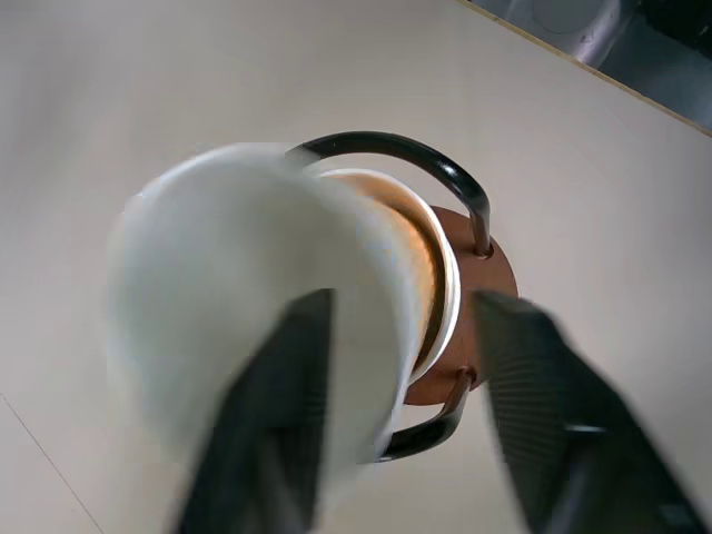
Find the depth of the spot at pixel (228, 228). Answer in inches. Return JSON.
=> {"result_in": 4.8}
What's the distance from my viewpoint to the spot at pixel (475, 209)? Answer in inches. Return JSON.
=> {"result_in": 5.7}
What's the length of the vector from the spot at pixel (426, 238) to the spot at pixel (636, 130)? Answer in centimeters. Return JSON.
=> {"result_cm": 13.9}
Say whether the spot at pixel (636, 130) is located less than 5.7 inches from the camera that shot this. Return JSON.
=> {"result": false}
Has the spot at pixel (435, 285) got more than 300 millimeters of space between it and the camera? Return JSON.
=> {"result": false}
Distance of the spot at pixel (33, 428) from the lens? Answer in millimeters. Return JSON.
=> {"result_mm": 312}
